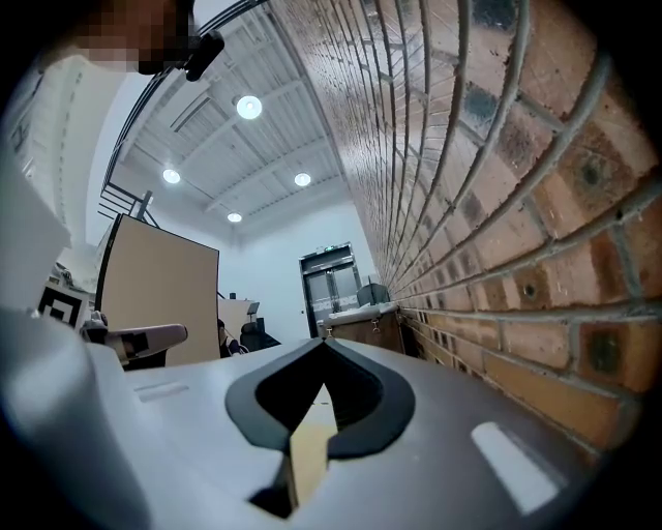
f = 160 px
1. Could you estimate how far pixel (330, 273) is from the camera?
Somewhere near 5.17 m.
2. Tell me the distance from the viewpoint to pixel (362, 267).
Roughly 4.83 m from the viewpoint.
3. How far does pixel (208, 159) lie from the point of view of this shot?
Pixel (208, 159) sits about 3.59 m away.
